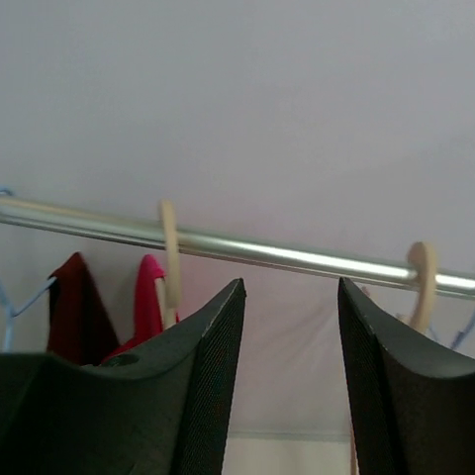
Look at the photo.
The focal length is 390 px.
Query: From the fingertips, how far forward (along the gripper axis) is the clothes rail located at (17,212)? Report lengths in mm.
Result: 101 mm
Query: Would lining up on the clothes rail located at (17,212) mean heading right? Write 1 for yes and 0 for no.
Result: 0
